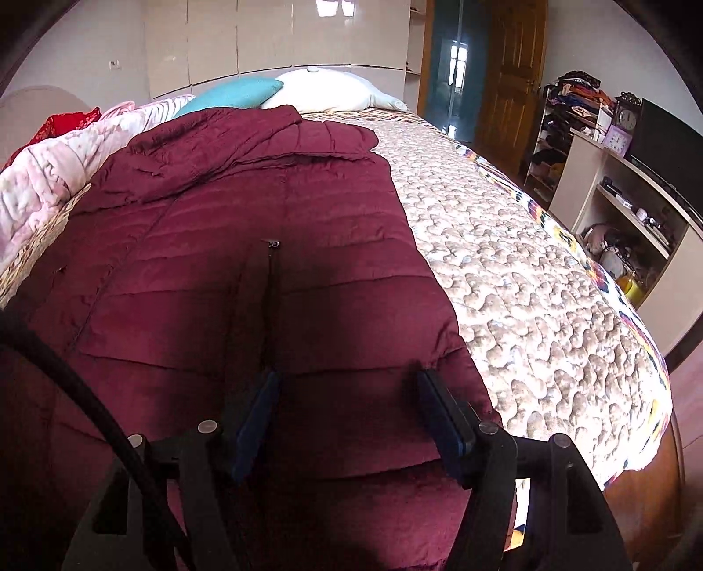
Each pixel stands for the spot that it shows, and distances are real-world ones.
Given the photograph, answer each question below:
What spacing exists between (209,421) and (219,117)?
384mm

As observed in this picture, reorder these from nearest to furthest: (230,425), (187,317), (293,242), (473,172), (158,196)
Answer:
1. (230,425)
2. (187,317)
3. (293,242)
4. (158,196)
5. (473,172)

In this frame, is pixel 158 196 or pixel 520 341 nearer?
pixel 520 341

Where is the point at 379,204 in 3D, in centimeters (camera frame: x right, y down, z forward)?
(2.7, -7.9, 20.8)

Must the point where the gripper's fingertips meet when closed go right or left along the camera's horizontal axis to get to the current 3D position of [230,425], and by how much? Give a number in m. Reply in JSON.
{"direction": "left", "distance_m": 0.037}

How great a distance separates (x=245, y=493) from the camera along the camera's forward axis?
84 millimetres

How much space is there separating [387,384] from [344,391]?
19 millimetres

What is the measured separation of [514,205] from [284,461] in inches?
14.21

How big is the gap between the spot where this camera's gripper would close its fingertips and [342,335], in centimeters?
2.0

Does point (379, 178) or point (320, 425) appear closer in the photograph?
point (320, 425)

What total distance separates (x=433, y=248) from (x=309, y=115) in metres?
0.745

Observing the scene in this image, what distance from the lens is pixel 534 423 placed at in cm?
11.0

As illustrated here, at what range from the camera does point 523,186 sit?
1844 mm

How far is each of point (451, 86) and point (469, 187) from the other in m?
3.137

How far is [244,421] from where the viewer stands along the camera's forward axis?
0.244ft

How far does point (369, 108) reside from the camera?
31.46 inches

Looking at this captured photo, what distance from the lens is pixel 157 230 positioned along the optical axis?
194 mm

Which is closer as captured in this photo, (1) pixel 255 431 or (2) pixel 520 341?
(1) pixel 255 431

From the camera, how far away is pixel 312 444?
10.0 cm

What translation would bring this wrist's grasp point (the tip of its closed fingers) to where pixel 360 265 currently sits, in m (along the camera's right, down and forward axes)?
(0.007, -0.057, 0.029)

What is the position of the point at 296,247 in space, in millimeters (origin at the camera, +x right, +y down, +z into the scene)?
(-33, -37, 177)

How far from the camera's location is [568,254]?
0.715 feet

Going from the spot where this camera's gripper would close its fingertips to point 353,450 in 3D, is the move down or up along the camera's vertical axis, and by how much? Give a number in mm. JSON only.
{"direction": "down", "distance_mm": 24}

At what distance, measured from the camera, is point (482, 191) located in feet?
0.991

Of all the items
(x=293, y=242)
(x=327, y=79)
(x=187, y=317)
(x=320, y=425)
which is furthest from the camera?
(x=327, y=79)

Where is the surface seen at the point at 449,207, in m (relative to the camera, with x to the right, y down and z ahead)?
(0.109, -0.100, 0.259)

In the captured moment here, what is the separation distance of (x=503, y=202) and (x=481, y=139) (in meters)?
3.045
